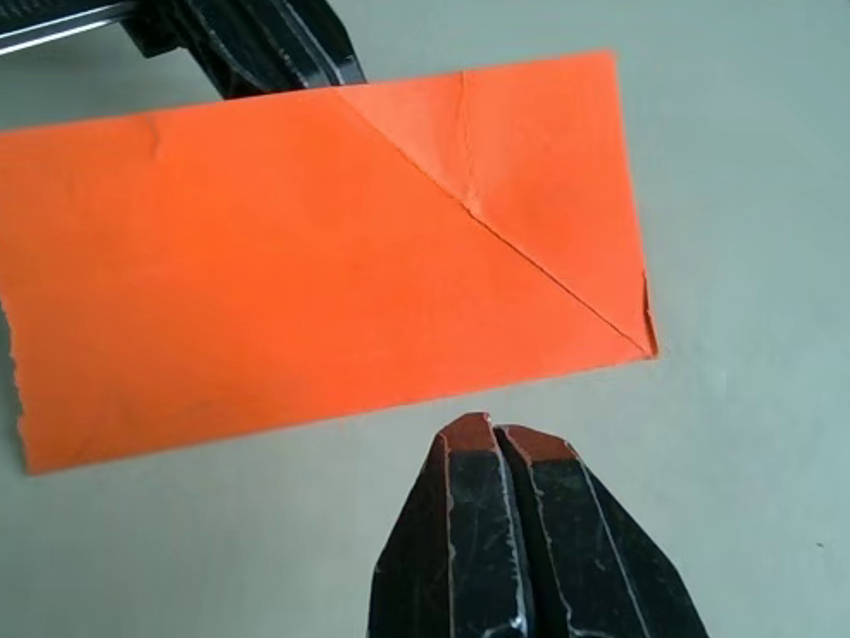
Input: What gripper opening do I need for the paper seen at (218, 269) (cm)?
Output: Approximately 6.9 cm.
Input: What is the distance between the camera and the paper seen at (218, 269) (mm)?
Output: That's 140 mm.
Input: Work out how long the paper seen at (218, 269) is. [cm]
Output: Roughly 14.0 cm at its longest.
